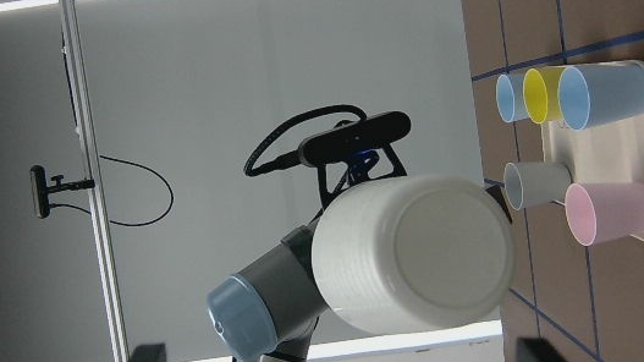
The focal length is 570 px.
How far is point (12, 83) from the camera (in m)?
2.327
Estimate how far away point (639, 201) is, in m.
0.660
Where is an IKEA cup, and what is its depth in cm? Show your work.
Position in the image: (604, 213)
Edge pixels: (611, 184), (612, 239)
Size in pixels = √((612 − 611)² + (239 − 184)²) = 55 px
Physical size ≈ 6.5 cm
Depth = focal length × physical size ÷ size in pixels = 570 × 6.5 ÷ 55 = 67.4 cm
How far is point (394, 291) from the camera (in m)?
0.274
